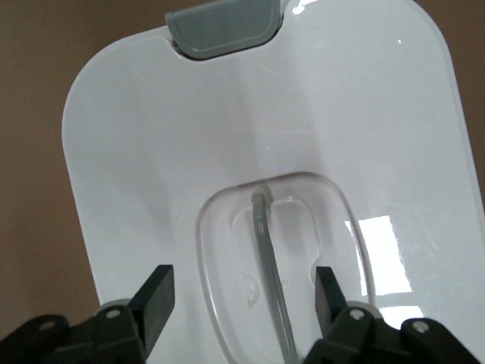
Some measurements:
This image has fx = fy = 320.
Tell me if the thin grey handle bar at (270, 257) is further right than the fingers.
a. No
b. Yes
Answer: b. Yes
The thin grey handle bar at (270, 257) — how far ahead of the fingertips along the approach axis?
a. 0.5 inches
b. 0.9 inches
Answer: b. 0.9 inches
